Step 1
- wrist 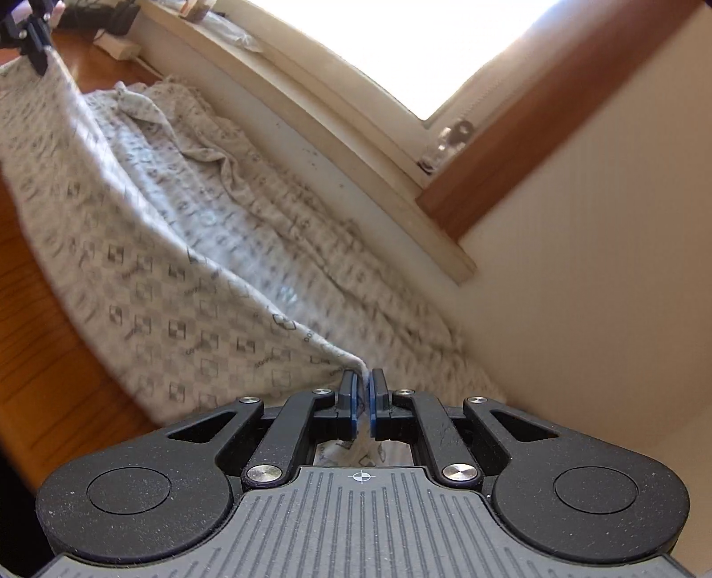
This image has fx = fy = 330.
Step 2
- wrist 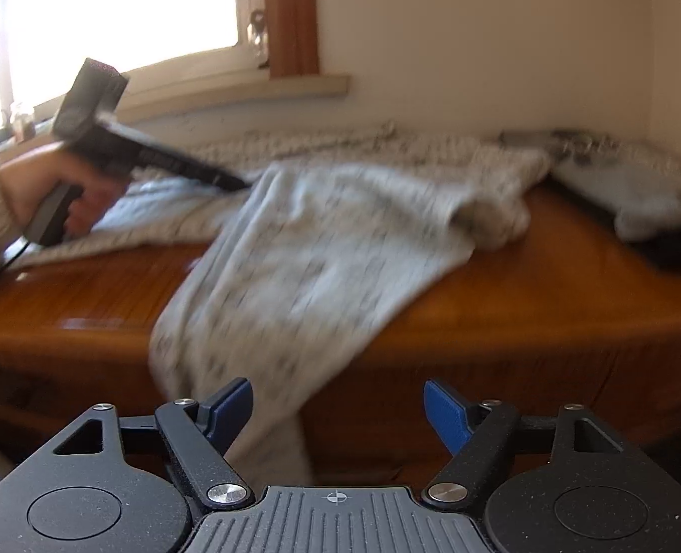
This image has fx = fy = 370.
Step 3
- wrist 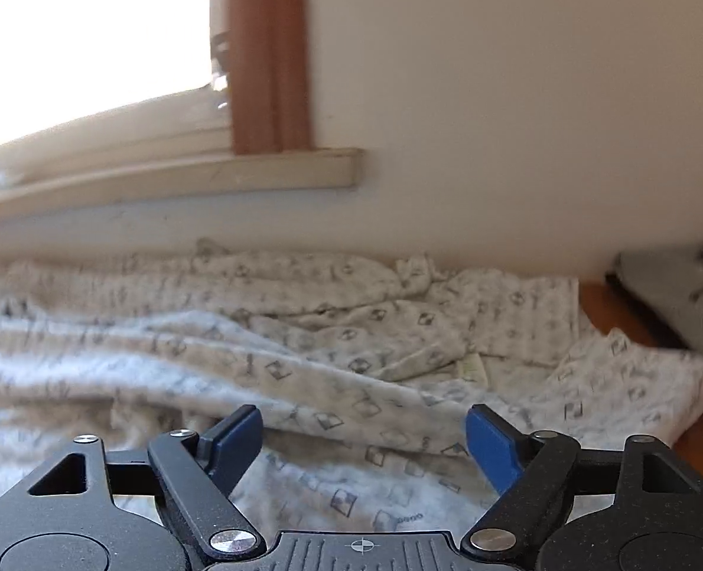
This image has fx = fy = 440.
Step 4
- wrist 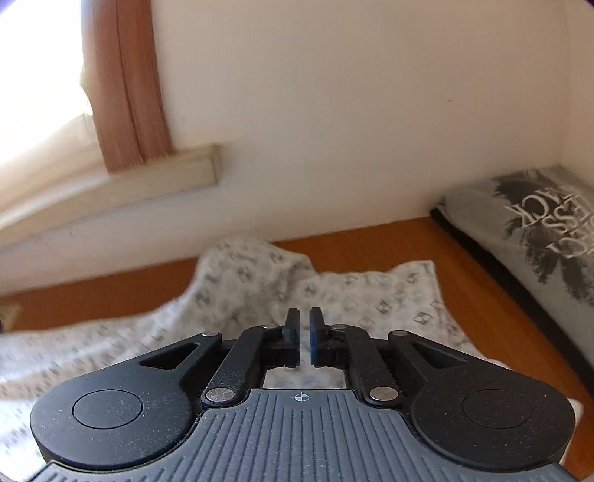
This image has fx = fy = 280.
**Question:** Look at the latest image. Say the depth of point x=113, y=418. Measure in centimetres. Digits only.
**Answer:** 4.1

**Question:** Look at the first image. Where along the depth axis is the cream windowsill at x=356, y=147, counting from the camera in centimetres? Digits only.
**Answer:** 36.1

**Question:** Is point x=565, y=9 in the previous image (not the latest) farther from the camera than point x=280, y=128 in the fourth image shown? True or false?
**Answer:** True

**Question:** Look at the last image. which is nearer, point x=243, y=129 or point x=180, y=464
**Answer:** point x=180, y=464

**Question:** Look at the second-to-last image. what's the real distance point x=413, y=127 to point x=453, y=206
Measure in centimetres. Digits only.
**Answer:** 7.2

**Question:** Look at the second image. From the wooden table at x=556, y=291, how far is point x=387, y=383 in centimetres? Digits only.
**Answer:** 11.8

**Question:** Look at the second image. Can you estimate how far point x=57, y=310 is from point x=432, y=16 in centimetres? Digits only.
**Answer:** 55.4

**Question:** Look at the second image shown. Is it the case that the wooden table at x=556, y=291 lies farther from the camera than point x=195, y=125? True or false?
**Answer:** False

